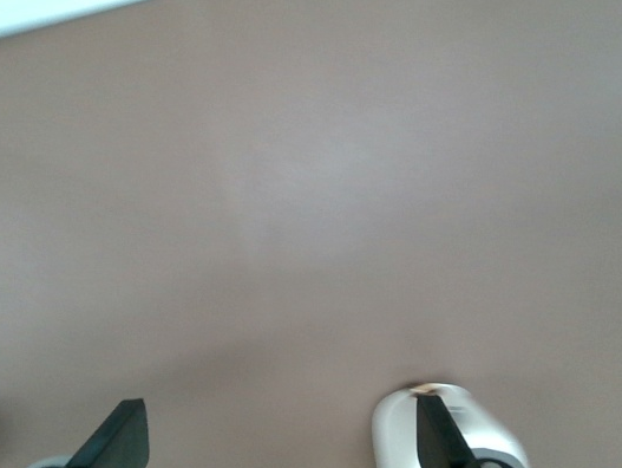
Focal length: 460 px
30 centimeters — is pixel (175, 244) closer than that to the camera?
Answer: nope
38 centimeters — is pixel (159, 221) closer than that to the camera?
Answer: nope
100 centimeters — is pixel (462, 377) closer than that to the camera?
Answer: yep
